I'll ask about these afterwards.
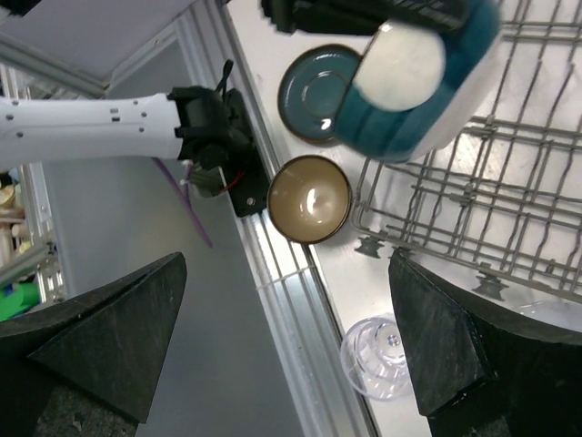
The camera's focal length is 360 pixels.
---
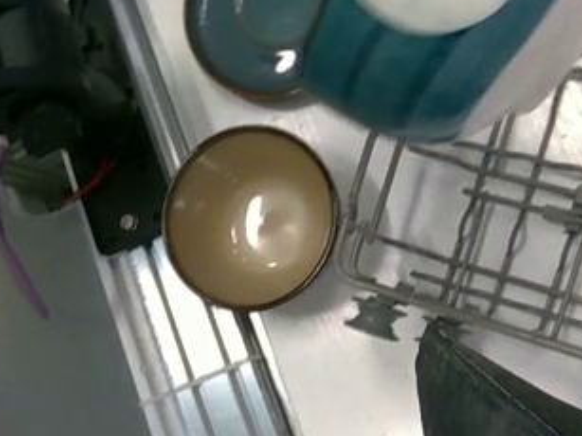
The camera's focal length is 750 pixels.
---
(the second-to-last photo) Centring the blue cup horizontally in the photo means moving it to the left.
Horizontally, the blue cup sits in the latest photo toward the right.
